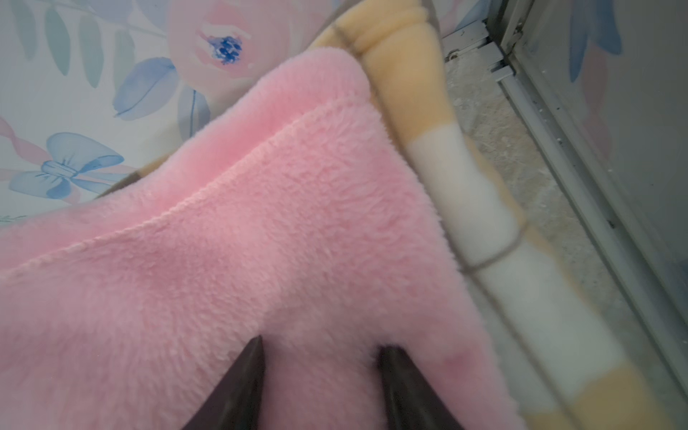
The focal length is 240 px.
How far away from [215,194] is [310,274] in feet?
0.165

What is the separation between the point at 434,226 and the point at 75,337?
0.140 m

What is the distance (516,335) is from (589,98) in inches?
9.17

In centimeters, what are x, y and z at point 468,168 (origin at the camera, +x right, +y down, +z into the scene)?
(5.8, -1.8, 10.1)

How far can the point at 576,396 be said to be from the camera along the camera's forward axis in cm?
8.8

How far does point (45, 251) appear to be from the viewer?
0.103 metres

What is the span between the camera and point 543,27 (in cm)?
22.5

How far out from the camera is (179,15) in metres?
0.188

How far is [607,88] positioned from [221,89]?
13.43 inches

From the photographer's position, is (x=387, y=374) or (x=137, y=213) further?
(x=137, y=213)

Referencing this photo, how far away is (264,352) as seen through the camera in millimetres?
90

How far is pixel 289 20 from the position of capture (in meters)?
0.212

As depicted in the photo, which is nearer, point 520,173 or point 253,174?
point 253,174

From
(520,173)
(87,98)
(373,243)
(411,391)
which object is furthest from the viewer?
(87,98)

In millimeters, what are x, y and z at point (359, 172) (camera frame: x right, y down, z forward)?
(11, -15, 90)

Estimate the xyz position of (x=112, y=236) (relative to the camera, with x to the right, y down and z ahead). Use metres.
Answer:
(-0.093, 0.008, 0.103)

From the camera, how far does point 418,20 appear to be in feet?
0.349

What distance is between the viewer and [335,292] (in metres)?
0.090

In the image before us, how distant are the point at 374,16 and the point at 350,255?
0.101m

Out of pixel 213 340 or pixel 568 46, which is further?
pixel 568 46

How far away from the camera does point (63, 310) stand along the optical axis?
0.093 metres

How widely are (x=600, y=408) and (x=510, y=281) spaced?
4.8 centimetres

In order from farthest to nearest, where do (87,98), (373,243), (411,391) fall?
(87,98), (373,243), (411,391)
